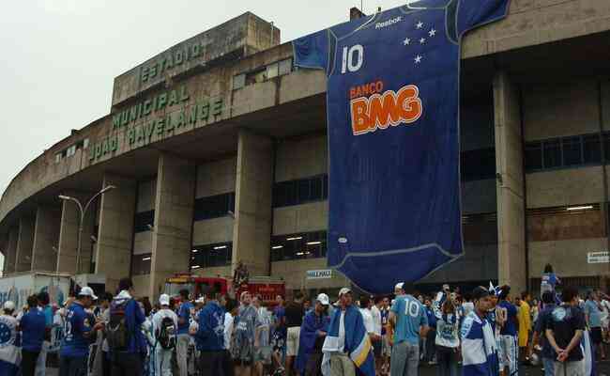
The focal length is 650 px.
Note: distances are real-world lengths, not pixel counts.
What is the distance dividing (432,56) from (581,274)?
39.6 feet

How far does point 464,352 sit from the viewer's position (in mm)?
8922

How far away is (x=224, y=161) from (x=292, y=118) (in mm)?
8925

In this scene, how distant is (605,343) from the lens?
77.8 ft

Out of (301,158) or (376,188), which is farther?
(301,158)

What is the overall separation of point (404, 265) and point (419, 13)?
12169 millimetres

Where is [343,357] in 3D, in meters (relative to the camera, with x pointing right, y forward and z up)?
(0.58, 9.94, -2.58)

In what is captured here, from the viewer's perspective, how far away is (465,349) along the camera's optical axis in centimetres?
891

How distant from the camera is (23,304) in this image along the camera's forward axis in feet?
87.0

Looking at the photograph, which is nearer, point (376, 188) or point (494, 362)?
point (494, 362)

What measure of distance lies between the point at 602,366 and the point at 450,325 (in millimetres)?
8239

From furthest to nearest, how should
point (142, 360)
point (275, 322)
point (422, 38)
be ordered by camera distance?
point (422, 38) > point (275, 322) > point (142, 360)

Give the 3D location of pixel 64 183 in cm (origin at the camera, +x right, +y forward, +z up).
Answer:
(-2018, 5466, 35)

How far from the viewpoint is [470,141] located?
113 feet

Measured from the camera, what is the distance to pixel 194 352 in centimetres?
1711

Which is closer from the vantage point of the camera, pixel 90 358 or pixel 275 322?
pixel 90 358

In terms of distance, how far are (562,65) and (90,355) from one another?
25180 mm

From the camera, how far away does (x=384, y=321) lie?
789 inches

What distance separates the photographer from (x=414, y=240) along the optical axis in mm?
29938

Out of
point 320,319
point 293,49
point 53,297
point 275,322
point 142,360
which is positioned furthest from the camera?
point 293,49

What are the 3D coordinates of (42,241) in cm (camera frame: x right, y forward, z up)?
(-2526, 6278, -511)

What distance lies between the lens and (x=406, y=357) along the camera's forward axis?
482 inches

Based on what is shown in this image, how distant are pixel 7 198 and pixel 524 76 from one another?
185ft
